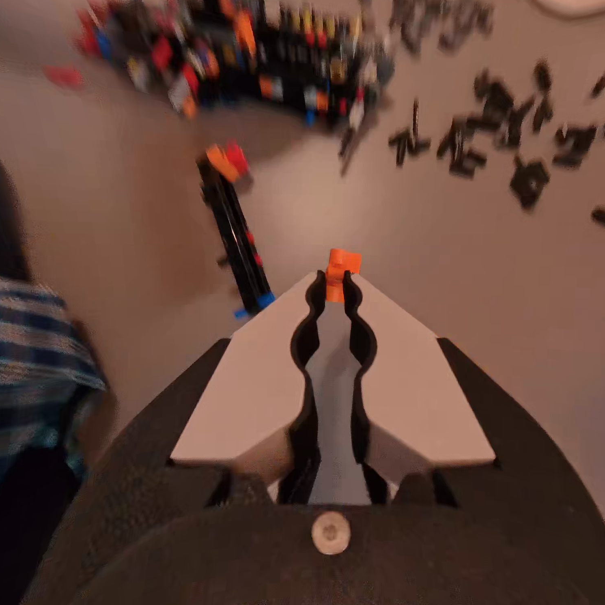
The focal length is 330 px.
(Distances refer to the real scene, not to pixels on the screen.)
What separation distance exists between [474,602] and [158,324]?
198 millimetres

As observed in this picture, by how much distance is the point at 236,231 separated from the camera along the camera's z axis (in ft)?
0.63

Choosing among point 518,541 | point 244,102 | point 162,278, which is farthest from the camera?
point 244,102

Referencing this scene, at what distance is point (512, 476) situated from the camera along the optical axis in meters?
0.06

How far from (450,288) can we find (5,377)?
0.22 metres

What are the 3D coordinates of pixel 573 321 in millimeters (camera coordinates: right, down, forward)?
(154, 10, 170)

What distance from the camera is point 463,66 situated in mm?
228

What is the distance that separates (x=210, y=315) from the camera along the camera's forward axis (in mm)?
202

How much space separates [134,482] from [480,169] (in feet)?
0.78

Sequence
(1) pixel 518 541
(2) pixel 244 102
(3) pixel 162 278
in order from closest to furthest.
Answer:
1. (1) pixel 518 541
2. (3) pixel 162 278
3. (2) pixel 244 102

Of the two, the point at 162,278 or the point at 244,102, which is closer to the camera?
the point at 162,278

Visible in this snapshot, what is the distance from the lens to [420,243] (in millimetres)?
196

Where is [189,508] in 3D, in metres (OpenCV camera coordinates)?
(-0.019, 0.035, 0.057)

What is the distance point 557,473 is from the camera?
0.185 ft

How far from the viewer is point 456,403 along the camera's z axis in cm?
7.2

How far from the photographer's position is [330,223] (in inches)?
8.19

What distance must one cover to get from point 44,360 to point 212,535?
0.16 metres

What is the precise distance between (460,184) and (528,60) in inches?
4.63

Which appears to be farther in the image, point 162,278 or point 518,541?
point 162,278

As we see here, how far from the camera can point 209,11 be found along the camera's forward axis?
0.721 feet

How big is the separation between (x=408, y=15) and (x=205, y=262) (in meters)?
0.24

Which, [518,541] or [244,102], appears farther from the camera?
[244,102]

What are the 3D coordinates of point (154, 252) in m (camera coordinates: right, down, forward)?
(-0.092, -0.032, 0.218)
